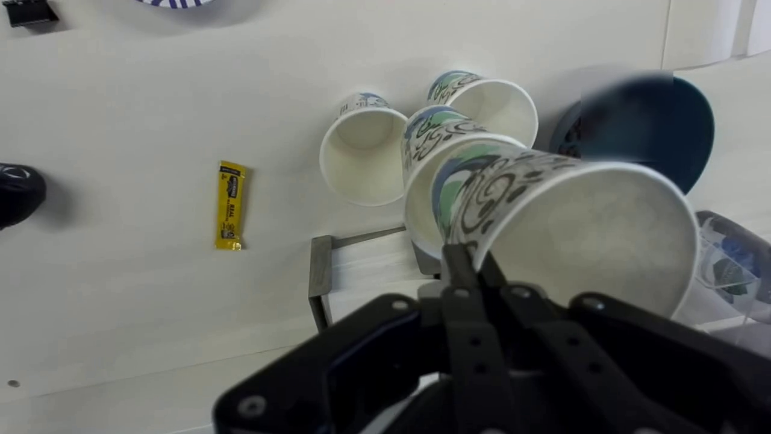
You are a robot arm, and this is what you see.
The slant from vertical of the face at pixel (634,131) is 88 degrees.
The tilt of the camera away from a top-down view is 32 degrees.
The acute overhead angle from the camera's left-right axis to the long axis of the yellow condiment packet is 77 degrees.
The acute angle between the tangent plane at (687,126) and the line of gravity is 29 degrees.
